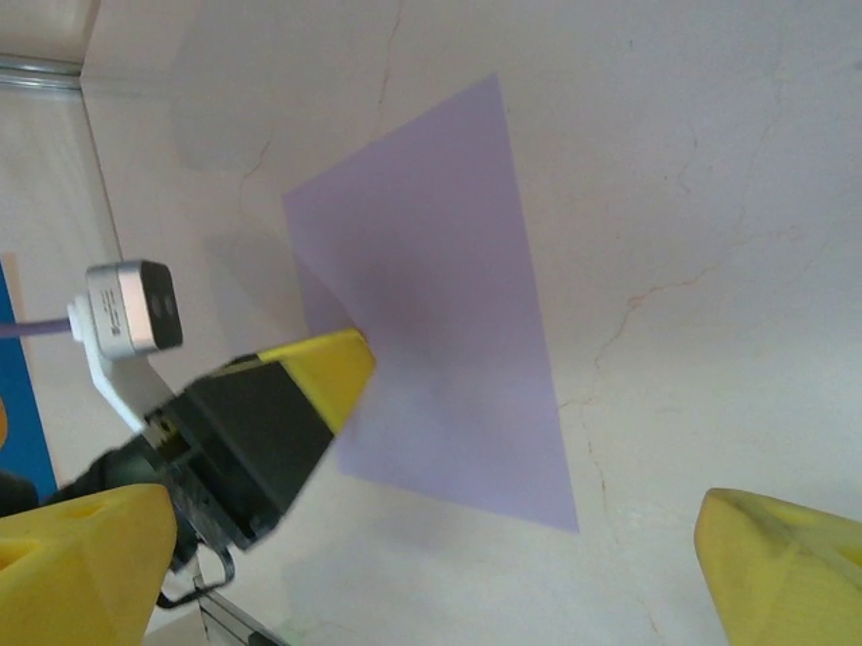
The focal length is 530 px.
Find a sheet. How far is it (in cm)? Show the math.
Pixel: (445, 310)
Edge pixels: (390, 135), (458, 502)
Size in the image = √((458 - 390)² + (502 - 135)²) = 373 px
True size ≈ 19.4 cm
Depth = focal length · true size / size in the image = 530 · 19.4 / 373 = 27.6 cm
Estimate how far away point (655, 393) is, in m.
0.19
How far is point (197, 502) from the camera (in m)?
0.21
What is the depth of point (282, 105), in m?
0.34
